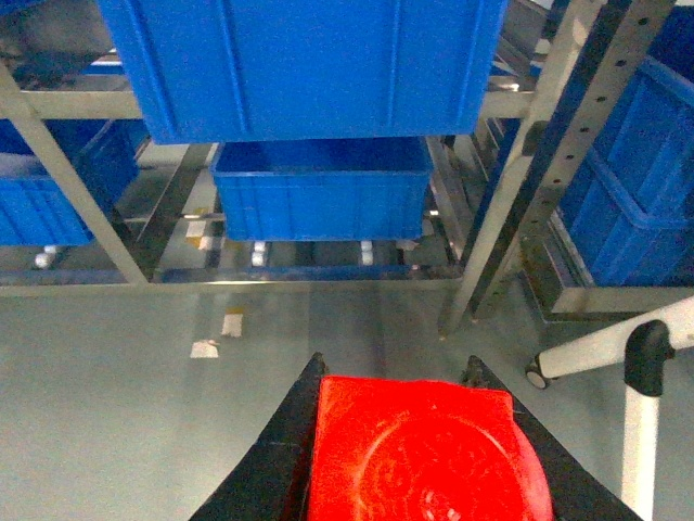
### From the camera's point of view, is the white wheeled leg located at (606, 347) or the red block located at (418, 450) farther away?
The white wheeled leg.

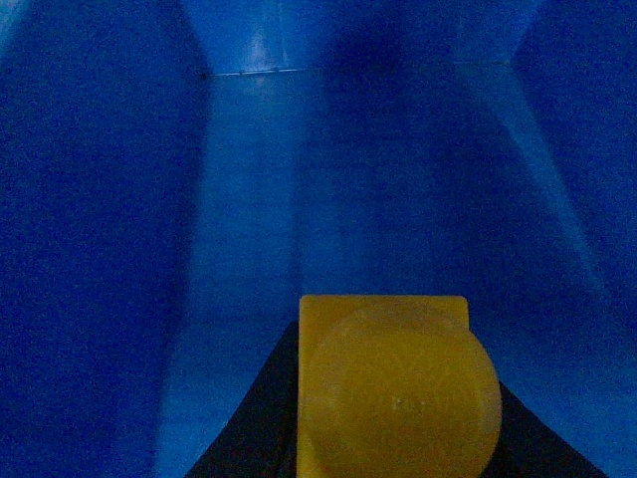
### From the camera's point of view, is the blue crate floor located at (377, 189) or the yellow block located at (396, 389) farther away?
The blue crate floor.

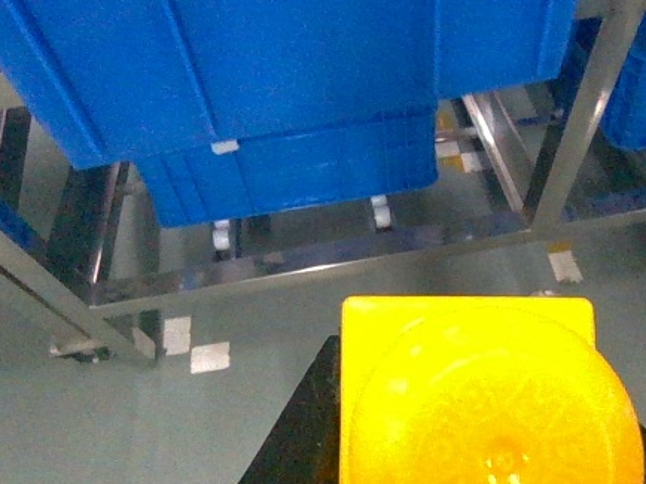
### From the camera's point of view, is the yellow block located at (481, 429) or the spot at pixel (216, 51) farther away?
The spot at pixel (216, 51).

